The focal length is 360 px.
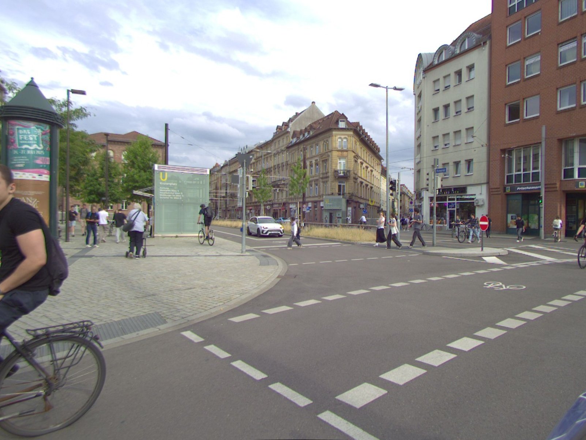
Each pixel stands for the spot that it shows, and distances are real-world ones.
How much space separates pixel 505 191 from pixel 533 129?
536 centimetres

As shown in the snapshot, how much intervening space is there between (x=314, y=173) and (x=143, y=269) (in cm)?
5642

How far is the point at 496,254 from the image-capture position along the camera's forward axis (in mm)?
13545

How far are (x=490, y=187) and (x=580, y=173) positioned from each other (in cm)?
715

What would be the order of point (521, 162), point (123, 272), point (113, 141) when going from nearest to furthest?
point (123, 272) < point (521, 162) < point (113, 141)

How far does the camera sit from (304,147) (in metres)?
59.9

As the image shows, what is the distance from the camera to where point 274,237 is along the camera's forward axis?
26214 millimetres

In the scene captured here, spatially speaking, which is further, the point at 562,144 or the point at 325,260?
the point at 562,144

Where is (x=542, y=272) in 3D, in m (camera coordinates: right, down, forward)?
(6.68, 1.36, 9.65)

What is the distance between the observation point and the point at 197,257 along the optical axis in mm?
13050

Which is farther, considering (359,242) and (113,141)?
(113,141)

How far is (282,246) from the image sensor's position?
18.6m

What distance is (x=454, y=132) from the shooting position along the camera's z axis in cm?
3622

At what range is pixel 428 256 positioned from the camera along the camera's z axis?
13.8 m

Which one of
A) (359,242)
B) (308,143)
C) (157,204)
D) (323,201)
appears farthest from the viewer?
(308,143)

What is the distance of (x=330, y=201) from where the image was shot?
175 ft

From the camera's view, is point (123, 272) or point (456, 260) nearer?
point (123, 272)

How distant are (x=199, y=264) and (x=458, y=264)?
8.02 m

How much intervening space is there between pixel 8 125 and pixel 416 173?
41124 millimetres

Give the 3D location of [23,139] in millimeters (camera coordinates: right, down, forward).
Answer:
(-8114, -2337, 11084)

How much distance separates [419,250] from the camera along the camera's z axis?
15.6 metres

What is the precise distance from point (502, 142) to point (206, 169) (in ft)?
83.1

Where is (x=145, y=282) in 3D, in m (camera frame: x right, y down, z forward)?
(-3.32, 1.35, 8.23)
